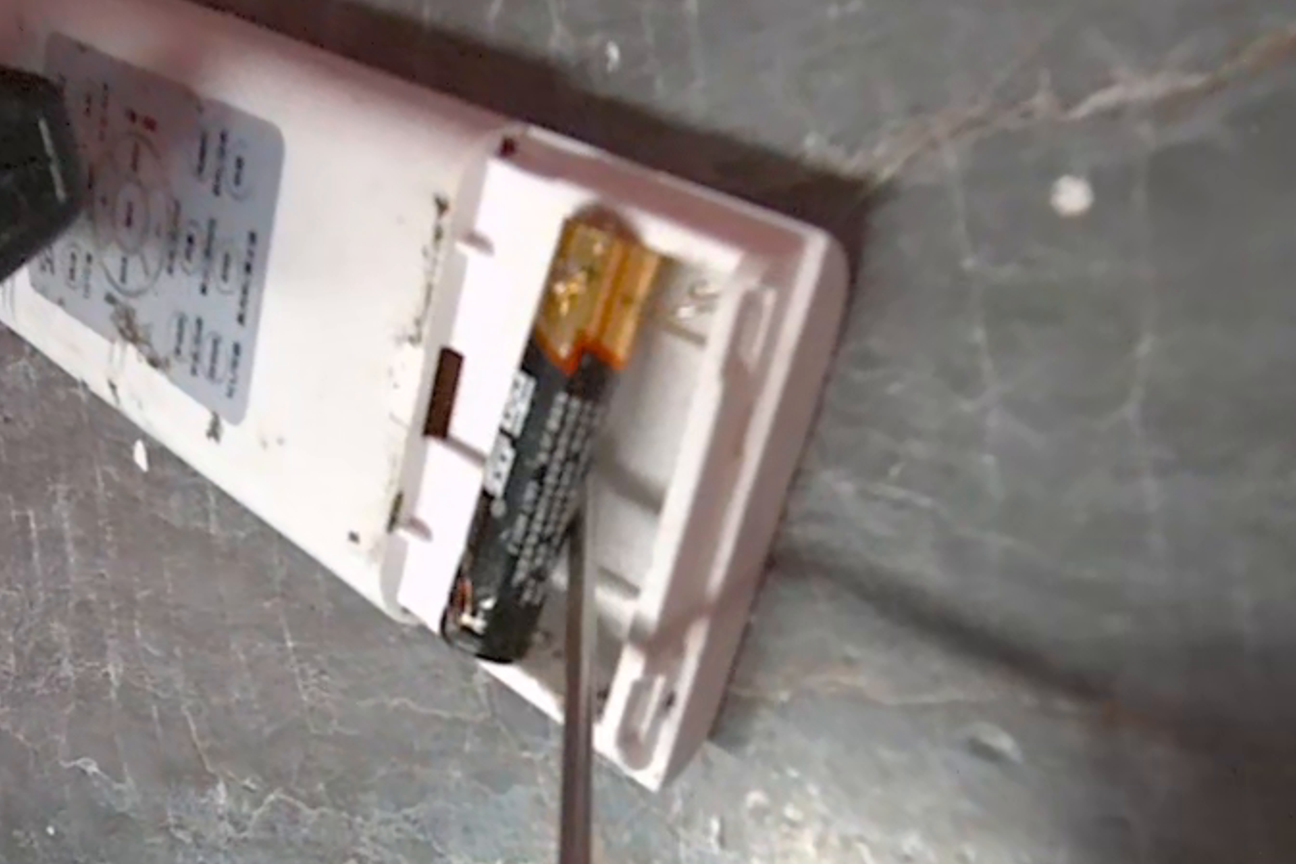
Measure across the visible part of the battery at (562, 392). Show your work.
Actual span ~ 4.7 cm
Endpoints: (474, 655), (620, 222)
Span in the image = sqrt((620 - 474)**2 + (655 - 222)**2) = 457 px
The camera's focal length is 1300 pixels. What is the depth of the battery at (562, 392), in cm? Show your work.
Depth = focal length * actual span / span in the image = 1300 * 4.7 / 457 = 13.4 cm
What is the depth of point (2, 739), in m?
0.268
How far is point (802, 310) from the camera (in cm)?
12.2
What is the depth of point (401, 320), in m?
0.144
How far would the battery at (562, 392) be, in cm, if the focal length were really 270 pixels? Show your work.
Depth = focal length * actual span / span in the image = 270 * 4.7 / 457 = 2.8 cm
